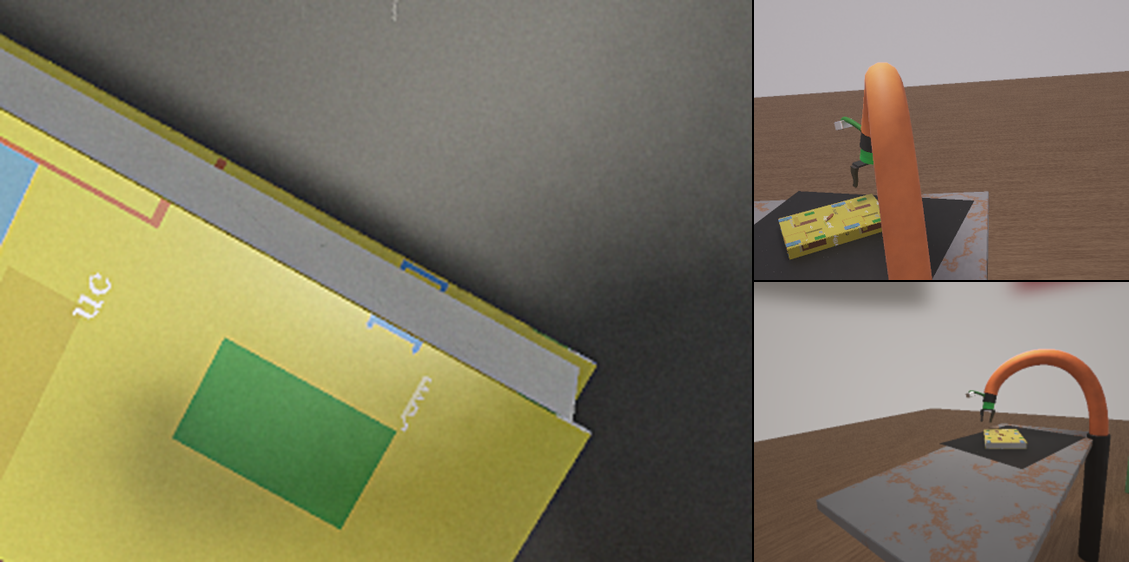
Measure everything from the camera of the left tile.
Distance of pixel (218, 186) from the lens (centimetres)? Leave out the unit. 20.3
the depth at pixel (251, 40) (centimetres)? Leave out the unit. 20.5
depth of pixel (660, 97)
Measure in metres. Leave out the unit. 0.197
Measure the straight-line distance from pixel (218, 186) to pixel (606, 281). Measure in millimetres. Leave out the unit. 55
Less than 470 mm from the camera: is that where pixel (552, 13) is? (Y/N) Y
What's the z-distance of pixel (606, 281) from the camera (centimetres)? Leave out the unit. 20.6
